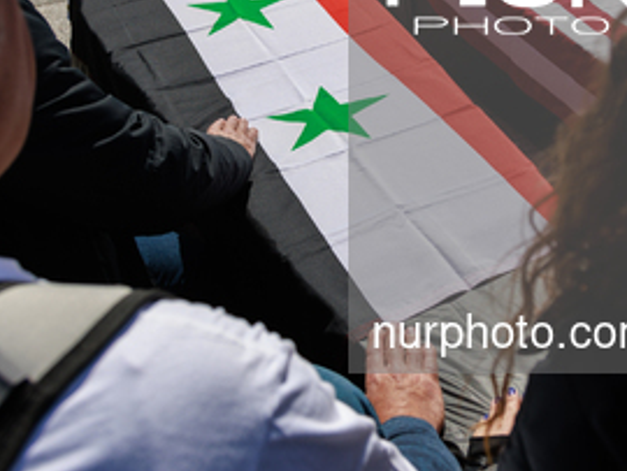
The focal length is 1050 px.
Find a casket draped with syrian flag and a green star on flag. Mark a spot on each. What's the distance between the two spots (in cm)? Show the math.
Casket draped with syrian flag: at (314, 107), depth: about 193.0 cm
Green star on flag: at (328, 117), depth: about 190.8 cm
Gap across the image: about 3.2 cm
Depth gap = 193.0 - 190.8 = 2.2 cm
Total distance = sqrt(gap across the image^2 + depth gap^2) = sqrt(3.2^2 + 2.2^2) = 3.9 cm
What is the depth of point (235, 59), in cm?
205.8
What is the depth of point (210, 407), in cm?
85.3
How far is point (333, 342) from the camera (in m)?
1.55
